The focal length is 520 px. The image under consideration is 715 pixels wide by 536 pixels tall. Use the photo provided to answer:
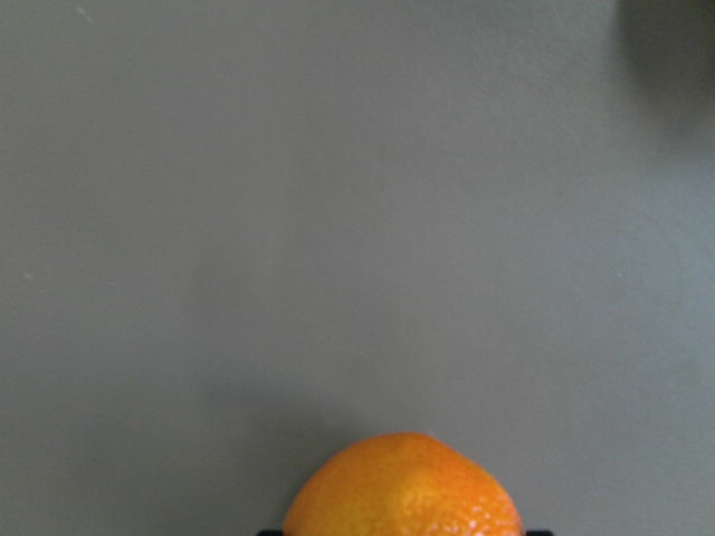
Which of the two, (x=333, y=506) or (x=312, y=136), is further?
(x=312, y=136)

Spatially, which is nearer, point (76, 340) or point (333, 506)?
point (333, 506)

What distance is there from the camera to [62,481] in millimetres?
193

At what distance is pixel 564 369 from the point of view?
0.187m

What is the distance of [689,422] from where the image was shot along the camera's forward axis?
0.185 metres

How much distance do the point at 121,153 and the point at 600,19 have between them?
0.601 feet

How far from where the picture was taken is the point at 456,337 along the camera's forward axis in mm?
188

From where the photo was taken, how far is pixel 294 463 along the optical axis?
190 millimetres

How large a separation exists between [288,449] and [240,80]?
0.451 feet

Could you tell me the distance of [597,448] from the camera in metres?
0.186

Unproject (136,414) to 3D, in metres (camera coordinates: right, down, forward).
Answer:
(-0.083, 0.055, 0.192)

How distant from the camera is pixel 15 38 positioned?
0.641 ft

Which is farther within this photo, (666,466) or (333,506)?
(666,466)

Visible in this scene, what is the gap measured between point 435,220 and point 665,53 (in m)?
0.103

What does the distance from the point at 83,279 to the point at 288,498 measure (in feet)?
0.367

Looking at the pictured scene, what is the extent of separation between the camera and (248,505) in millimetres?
190

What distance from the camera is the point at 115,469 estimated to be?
19.2 cm

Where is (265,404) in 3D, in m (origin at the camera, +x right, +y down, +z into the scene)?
(-0.034, 0.051, 0.190)

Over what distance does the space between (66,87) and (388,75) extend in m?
0.121

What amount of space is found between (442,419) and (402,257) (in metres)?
0.061

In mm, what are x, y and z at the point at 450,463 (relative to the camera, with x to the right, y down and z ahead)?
(26, 55, 145)
